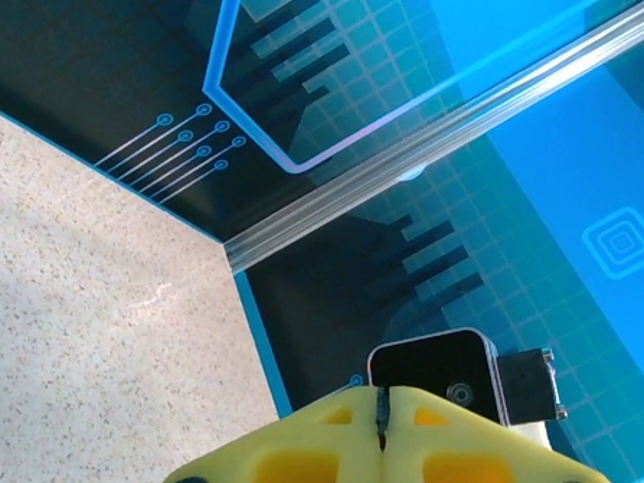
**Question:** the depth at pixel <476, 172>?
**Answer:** approx. 0.779 m

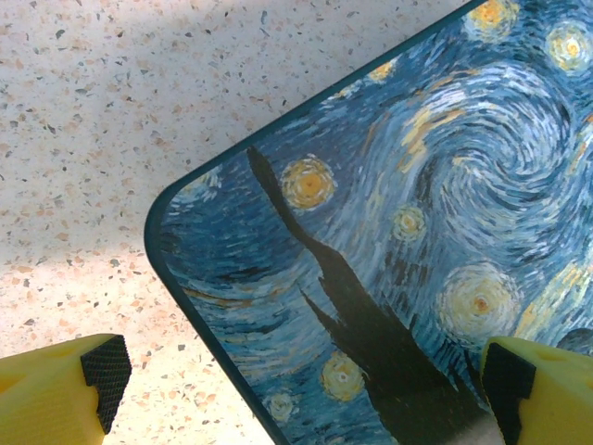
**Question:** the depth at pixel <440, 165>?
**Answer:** approx. 0.092 m

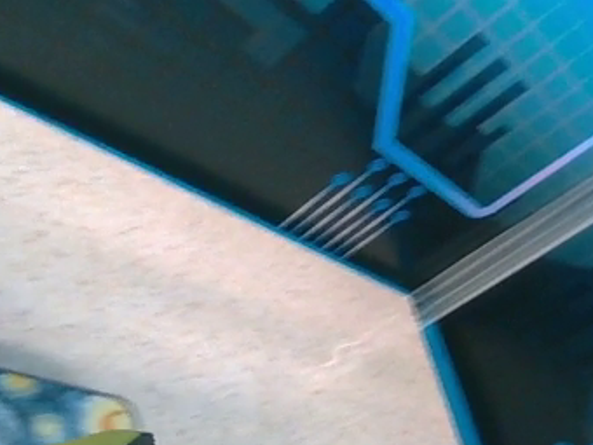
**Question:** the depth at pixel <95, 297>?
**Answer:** approx. 0.508 m

